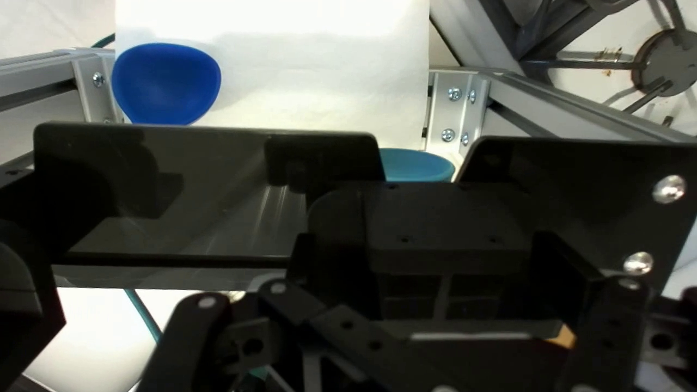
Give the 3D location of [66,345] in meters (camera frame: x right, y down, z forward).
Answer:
(-0.312, 0.161, 0.438)

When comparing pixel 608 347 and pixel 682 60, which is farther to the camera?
pixel 682 60

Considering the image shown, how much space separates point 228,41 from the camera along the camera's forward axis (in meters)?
0.36

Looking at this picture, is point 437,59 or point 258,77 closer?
point 258,77

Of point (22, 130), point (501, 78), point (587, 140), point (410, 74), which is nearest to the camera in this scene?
point (587, 140)

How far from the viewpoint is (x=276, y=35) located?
359 millimetres

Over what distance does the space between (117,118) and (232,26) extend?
0.14m

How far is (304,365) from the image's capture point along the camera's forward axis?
0.10 meters

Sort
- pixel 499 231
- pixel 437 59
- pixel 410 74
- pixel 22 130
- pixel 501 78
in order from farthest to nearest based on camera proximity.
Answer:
pixel 437 59 → pixel 410 74 → pixel 501 78 → pixel 22 130 → pixel 499 231

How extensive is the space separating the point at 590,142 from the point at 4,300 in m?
0.22

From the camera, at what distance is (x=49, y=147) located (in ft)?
0.52

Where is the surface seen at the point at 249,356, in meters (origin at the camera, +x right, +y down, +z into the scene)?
(-0.029, 0.045, 0.114)

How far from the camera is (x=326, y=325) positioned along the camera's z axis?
0.298 ft

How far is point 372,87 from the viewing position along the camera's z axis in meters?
0.37

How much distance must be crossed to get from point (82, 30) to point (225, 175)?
1.39 meters

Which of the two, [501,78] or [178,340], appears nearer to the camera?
[178,340]

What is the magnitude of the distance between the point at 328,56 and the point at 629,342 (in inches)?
12.98

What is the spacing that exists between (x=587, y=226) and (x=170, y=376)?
17.7 cm

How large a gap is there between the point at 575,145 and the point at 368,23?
0.25 metres

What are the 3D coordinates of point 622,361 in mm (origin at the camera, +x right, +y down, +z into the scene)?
(53, 32, 79)

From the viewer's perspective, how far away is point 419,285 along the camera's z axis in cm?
14.2

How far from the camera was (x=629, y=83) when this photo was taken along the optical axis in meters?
0.43

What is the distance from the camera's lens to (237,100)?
35.9 cm
